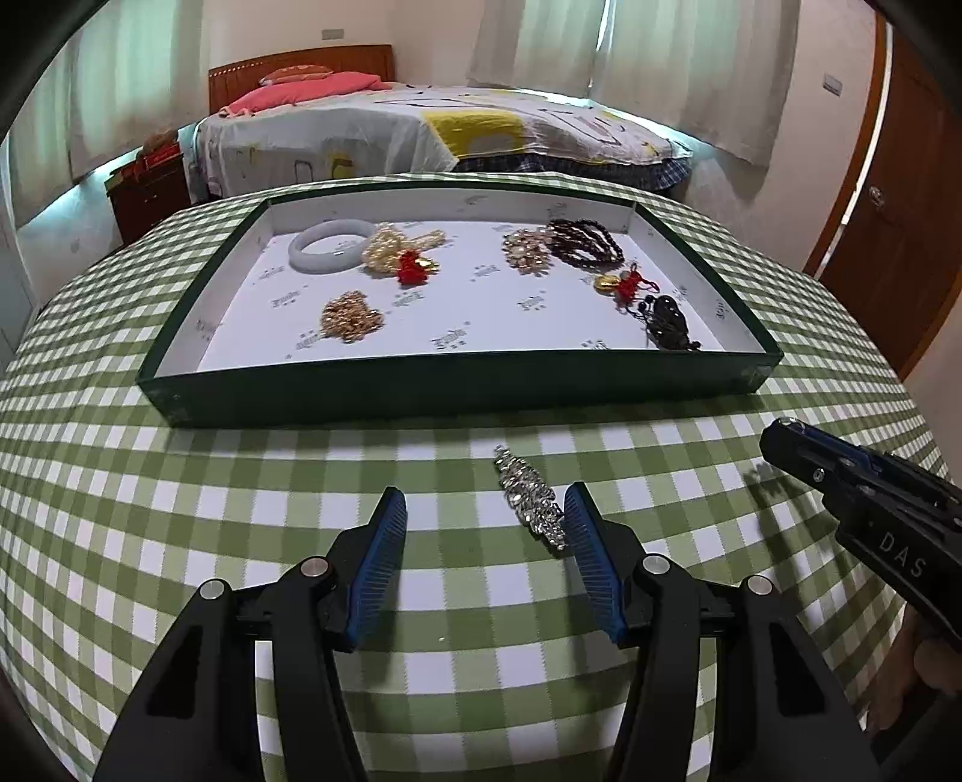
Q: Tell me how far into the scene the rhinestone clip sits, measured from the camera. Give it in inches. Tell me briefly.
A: 5.1 inches or so.
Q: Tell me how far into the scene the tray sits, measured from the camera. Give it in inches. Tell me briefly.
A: 5.5 inches or so.
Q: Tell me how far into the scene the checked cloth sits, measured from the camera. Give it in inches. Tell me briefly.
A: 4.6 inches or so.
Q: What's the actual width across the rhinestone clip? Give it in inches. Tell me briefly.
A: 0.6 inches or so.
